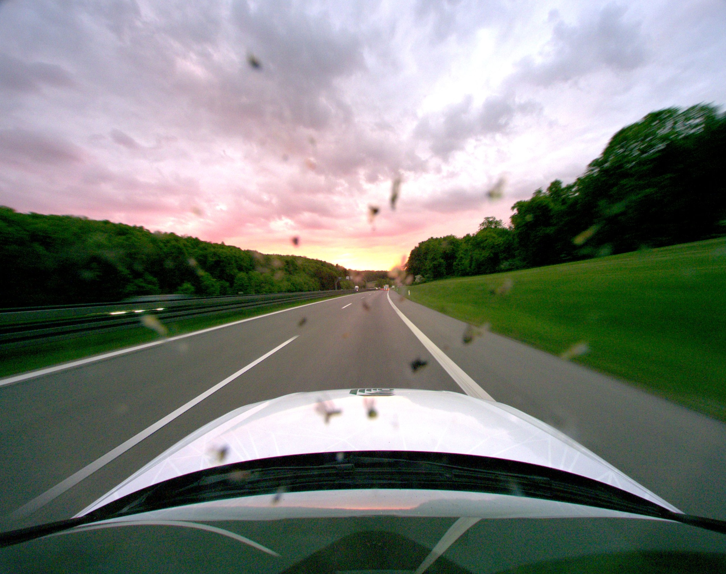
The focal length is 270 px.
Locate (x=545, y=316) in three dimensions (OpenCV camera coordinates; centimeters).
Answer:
(589, 101, 902)

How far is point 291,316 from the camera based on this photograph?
1523cm

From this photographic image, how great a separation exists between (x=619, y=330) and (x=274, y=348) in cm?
849

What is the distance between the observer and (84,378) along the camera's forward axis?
15.8 ft

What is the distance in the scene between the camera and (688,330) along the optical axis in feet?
17.9

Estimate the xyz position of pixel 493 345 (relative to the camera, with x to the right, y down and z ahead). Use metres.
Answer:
(3.23, 1.53, 6.97)

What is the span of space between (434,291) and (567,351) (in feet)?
85.0

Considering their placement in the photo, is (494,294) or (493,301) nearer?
(493,301)

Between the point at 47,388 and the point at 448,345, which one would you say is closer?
the point at 47,388

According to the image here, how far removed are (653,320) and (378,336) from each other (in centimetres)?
682

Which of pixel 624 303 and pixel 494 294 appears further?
pixel 494 294

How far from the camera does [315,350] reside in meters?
6.80

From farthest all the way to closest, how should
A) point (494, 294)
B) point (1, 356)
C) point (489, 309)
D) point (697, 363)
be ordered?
point (494, 294) → point (489, 309) → point (1, 356) → point (697, 363)

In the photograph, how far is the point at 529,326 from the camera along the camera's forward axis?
7770mm

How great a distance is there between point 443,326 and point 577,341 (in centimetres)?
469

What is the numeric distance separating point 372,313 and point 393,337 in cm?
787

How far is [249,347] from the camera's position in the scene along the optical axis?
7.17m

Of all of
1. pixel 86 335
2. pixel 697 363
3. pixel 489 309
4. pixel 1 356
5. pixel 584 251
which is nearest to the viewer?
pixel 697 363

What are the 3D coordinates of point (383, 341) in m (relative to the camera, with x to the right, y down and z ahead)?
(0.45, 1.57, 7.77)

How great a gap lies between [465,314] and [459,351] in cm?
705

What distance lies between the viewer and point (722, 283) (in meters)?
6.64

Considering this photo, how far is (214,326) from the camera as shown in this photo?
458 inches

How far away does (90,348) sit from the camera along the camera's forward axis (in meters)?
6.86
